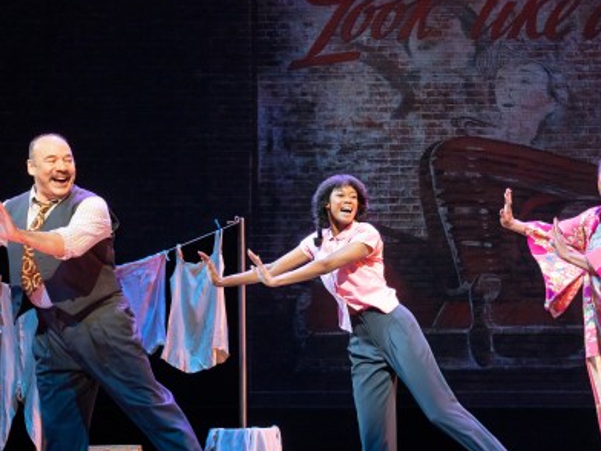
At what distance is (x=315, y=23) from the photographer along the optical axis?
419 inches

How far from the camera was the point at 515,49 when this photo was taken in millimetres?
10502

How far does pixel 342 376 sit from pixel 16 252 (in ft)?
19.6

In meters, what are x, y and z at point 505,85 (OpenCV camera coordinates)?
(1.64, -1.12, 10.47)

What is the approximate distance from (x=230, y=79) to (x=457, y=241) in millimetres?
2268

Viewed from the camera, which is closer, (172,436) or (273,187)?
(172,436)

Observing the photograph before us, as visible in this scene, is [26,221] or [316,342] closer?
[26,221]

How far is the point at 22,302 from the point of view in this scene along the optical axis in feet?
32.9

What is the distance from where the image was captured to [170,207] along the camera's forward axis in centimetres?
1067

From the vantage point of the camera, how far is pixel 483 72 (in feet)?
34.5

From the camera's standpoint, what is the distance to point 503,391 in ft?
33.5

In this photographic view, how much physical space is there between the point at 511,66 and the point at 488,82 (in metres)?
0.22

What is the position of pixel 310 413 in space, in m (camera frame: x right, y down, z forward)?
(0.08, 1.50, 10.47)

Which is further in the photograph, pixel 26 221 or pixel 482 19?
pixel 482 19

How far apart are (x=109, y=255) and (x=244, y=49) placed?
610cm

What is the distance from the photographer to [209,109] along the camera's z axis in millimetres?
10703

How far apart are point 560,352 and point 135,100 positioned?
397 centimetres

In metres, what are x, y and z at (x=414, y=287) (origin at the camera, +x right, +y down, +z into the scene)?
(0.91, 0.49, 10.39)

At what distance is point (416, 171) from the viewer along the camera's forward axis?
10464mm

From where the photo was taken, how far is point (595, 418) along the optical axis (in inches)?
403

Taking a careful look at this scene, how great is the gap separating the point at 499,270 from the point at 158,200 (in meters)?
2.80
